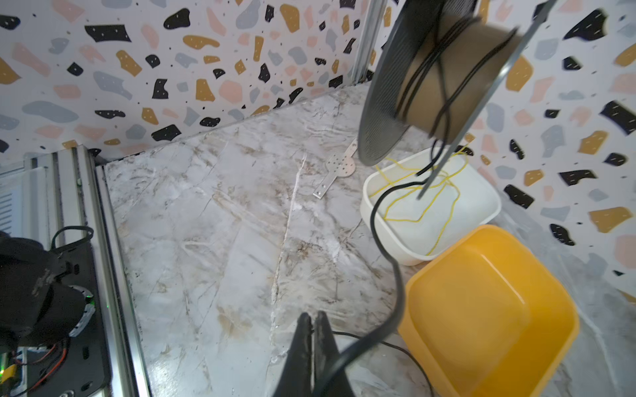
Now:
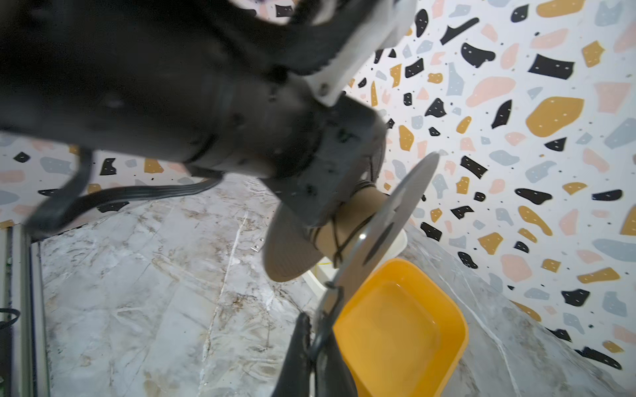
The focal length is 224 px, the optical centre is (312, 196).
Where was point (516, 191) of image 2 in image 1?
out of view
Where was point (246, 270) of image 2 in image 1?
[309, 217]
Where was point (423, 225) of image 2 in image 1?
[509, 188]
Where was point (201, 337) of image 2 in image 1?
[269, 280]
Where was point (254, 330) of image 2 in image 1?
[322, 281]
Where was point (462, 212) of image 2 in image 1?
[577, 177]
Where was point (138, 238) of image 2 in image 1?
[196, 171]
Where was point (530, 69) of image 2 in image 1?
out of view
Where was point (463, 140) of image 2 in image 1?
[621, 77]
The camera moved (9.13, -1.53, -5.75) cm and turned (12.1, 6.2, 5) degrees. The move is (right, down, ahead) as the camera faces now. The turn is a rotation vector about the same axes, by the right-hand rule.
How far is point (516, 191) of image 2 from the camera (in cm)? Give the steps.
Same point in image 1: out of view, so can't triangulate
Estimated depth ~ 43.5 cm
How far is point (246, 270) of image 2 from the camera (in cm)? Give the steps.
Same point in image 1: (309, 217)
Lens distortion: small
With the camera's turn undone = (309, 217) rotated by (-12.1, -6.2, -5) degrees = (288, 268)
Shift in x = 288 - 246 = 42 px
Pixels from centre = 288 - 312 = -24 px
Depth = (focal length * move right - pixels from centre * move ahead) / shift = (224 * 9.13 - (-24) * (-5.75)) / 42 = (2045.12 - 138) / 42 = 1907.12 / 42 = 45.4 cm
